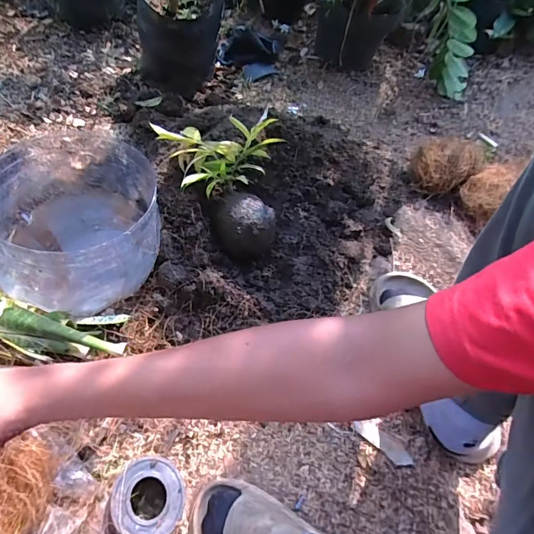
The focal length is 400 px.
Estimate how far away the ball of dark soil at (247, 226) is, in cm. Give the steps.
Edges: (245, 192), (245, 261)
Real span: about 11.4 cm
Span in the image = 261 - 192 = 69 px
Distance = focal length * real span / span in the image = 400 * 11.4 / 69 = 66.1 cm
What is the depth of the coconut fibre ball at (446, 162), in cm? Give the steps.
Edges: (407, 164), (484, 164)
Real span: about 14.4 cm
Span in the image = 484 - 407 = 77 px
Distance = focal length * real span / span in the image = 400 * 14.4 / 77 = 74.8 cm
